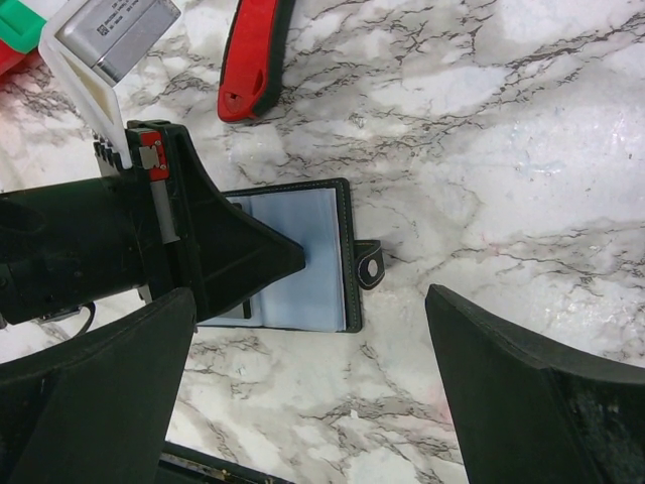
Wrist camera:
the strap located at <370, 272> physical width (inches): 0.7
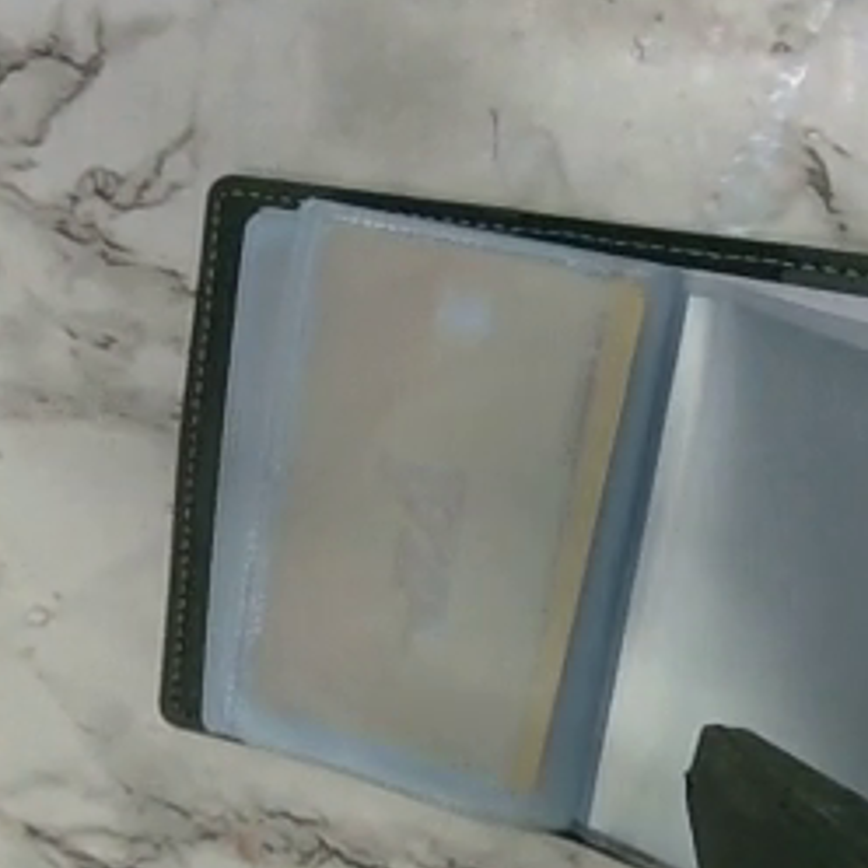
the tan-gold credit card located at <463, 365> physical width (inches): 2.1
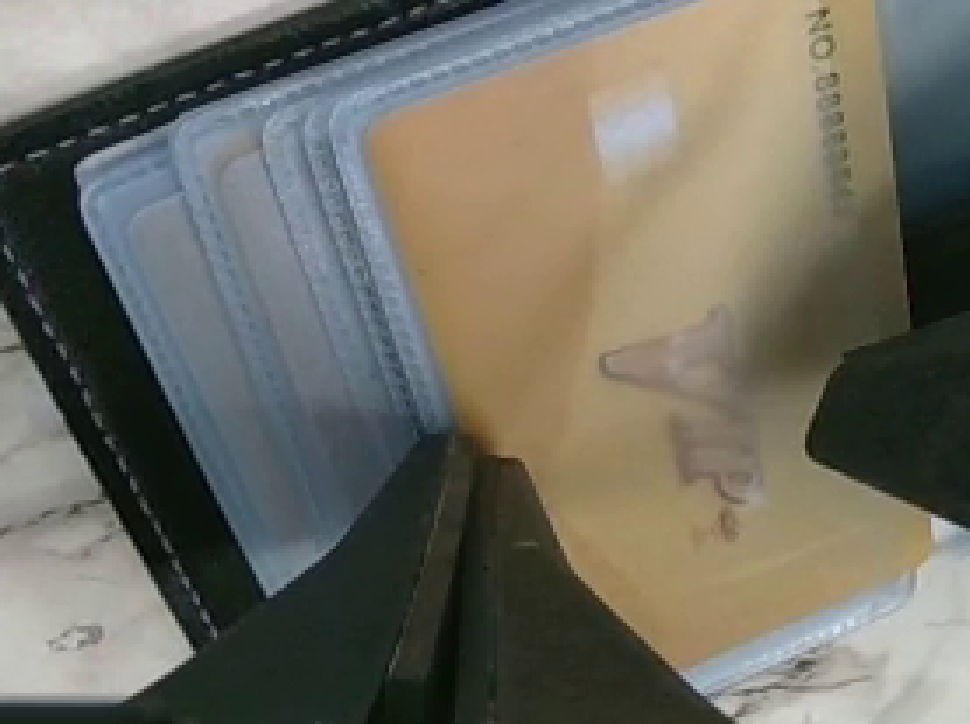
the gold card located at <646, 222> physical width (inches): 2.1
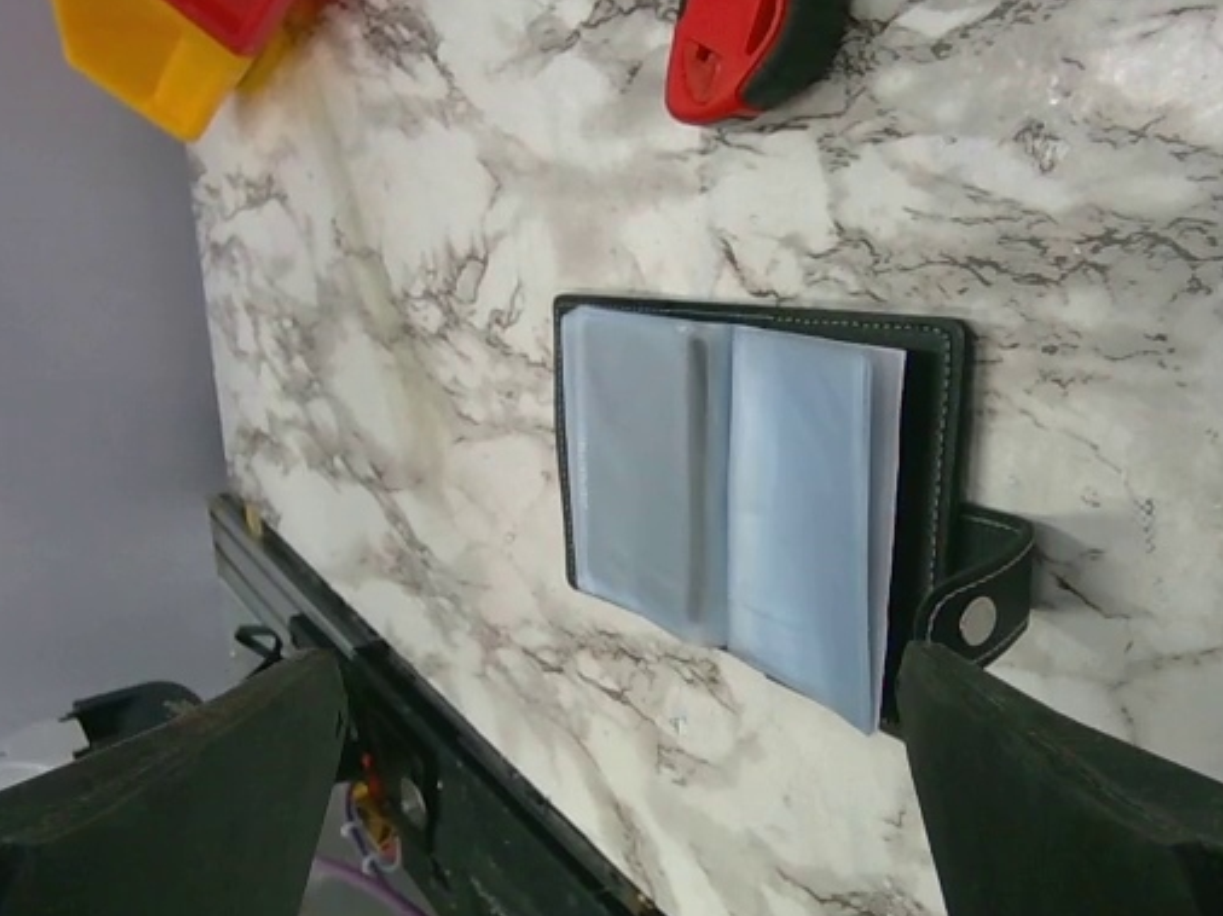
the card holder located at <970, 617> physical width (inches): 3.9
